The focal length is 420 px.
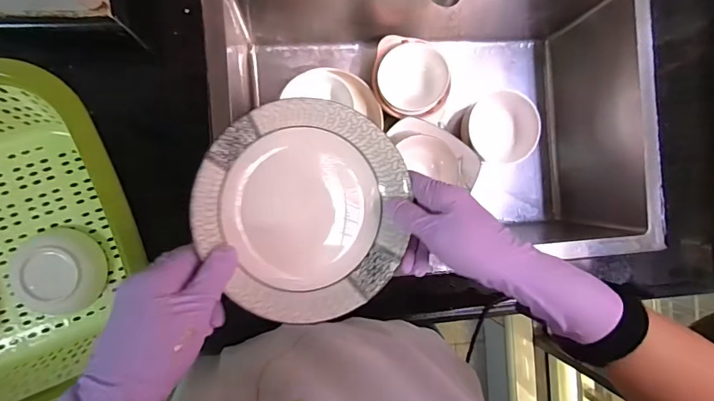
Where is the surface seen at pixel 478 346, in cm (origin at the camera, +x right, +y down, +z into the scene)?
(40.9, 49.3, 141.7)

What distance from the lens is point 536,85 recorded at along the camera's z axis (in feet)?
2.560

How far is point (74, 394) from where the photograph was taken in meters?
0.251

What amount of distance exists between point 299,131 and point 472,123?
19.49 inches

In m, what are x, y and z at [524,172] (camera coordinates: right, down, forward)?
(0.303, -0.051, 0.760)

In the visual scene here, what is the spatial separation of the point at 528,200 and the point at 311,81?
0.449m

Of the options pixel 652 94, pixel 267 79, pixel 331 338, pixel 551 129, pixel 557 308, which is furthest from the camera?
pixel 551 129

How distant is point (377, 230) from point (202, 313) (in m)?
0.159

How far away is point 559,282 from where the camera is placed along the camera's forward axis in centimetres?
32.6

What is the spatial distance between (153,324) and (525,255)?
10.36 inches

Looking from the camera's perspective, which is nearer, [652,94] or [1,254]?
[1,254]

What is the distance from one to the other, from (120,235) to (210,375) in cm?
16.4

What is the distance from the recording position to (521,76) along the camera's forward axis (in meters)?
0.770

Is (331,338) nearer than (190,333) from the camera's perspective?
No

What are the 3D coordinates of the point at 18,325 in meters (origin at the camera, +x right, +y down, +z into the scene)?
(-0.376, 0.138, 0.465)

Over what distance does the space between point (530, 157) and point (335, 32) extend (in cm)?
41.1

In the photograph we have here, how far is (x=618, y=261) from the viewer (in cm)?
57.6

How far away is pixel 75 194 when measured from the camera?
0.474 metres

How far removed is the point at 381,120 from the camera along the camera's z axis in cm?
69.0

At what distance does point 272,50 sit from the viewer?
699 millimetres

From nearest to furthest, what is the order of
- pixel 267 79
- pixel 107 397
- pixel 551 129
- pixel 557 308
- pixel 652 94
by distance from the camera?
1. pixel 107 397
2. pixel 557 308
3. pixel 652 94
4. pixel 267 79
5. pixel 551 129

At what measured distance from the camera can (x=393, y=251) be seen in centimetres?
36.0

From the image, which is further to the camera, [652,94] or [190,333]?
[652,94]
